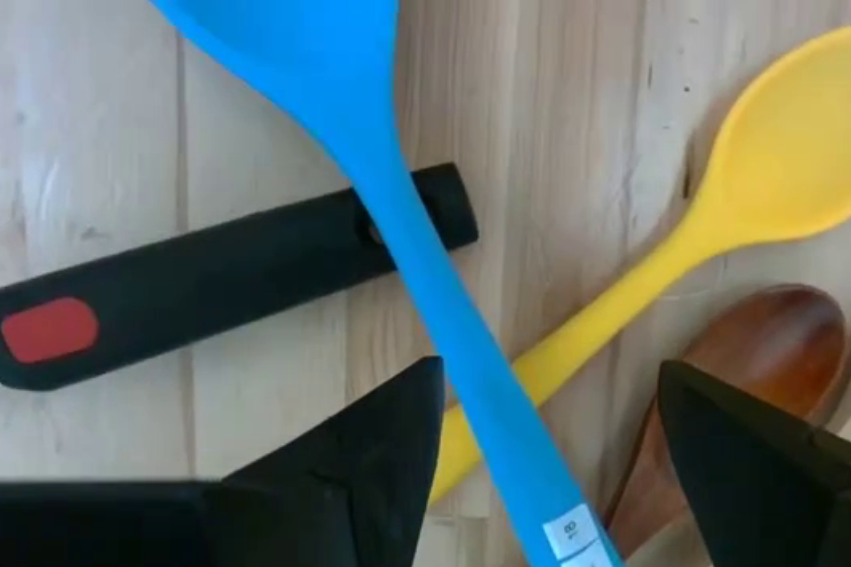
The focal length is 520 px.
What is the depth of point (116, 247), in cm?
14.3
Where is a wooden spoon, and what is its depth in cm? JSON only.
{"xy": [771, 345], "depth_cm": 14.2}
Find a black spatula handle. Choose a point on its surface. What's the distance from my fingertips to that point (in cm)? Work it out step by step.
Where the fingertips would meet: at (554, 379), depth ≈ 10.9 cm
Black spatula handle: at (106, 313), depth ≈ 12.0 cm
Forward = object depth − fingertip depth = 12.0 − 10.9 = 1.1 cm
Right of the fingertips ≈ -10.3 cm
Down from the fingertips ≈ -1.3 cm
Straight-line distance = √(forward² + right² + down²) = √(1.1² + (-10.3)² + (-1.3)²) = 10.4 cm
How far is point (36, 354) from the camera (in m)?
0.119
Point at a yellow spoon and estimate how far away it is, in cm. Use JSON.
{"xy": [829, 119], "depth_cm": 13.2}
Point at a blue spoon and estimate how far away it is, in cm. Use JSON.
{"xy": [305, 47], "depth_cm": 11.2}
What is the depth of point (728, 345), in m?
0.142
